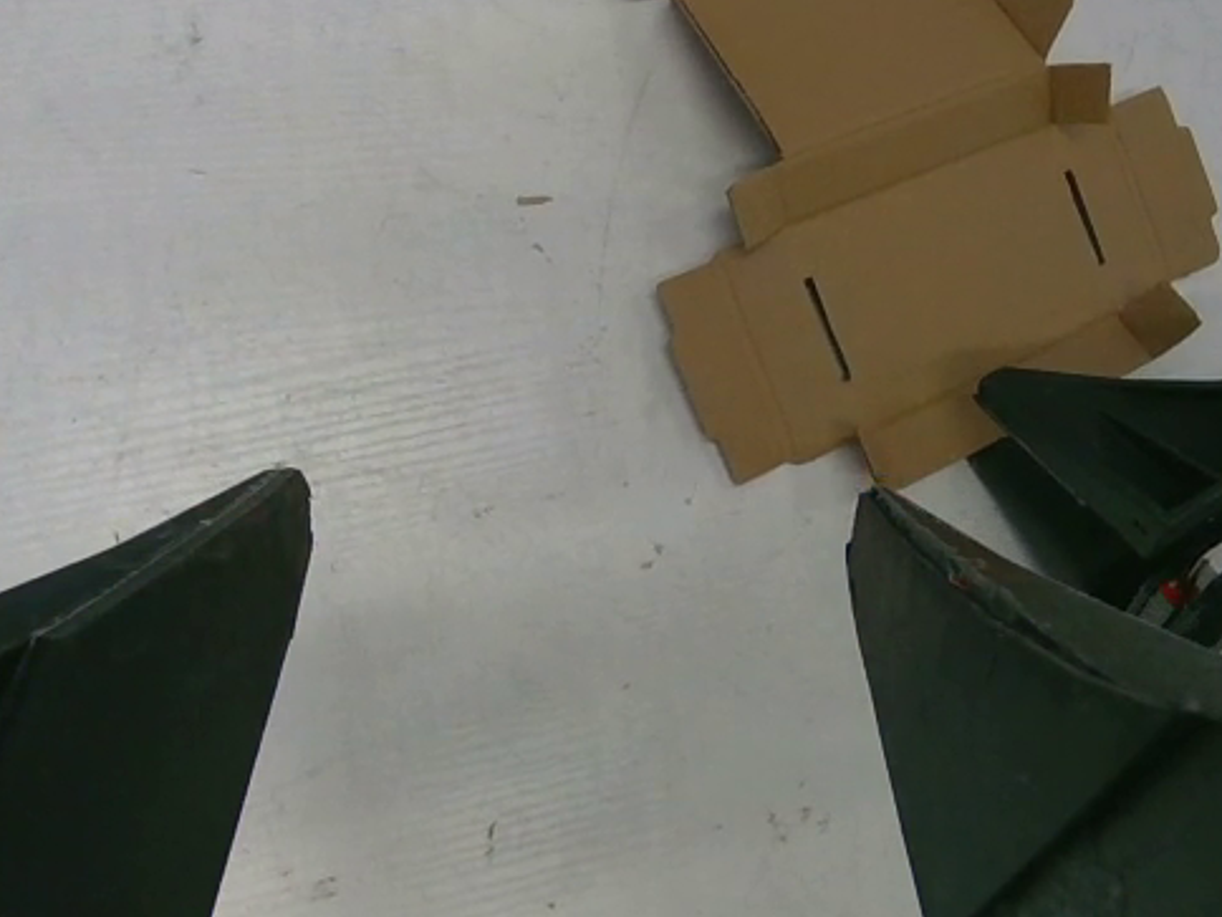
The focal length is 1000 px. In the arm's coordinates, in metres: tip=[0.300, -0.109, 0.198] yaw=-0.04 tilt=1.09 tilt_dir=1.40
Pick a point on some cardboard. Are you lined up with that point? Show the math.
Cardboard: at (963, 213)
Where the gripper would land if lowered straight down: (466, 539)
Error right in the image ≈ 0.180 m
Error up in the image ≈ 0.124 m
Image right, in the arm's axes = (cos(yaw), sin(yaw)) = (cos(-0.04), sin(-0.04)) = (0.999, -0.040)
Image up, in the arm's axes = (-sin(yaw), cos(yaw)) = (0.040, 0.999)
Move = error right * image right + error up * image up = 0.180 * (0.999, -0.040) + 0.124 * (0.040, 0.999) = (0.185, 0.117) m
Target = tip + move = (0.300, -0.109) + (0.185, 0.117) = (0.485, 0.008) m
Length of the move = sqrt(0.185^2 + 0.117^2) = 0.219 m
Lined up (within 0.02 m)? 0.219 >= 0.02, so no
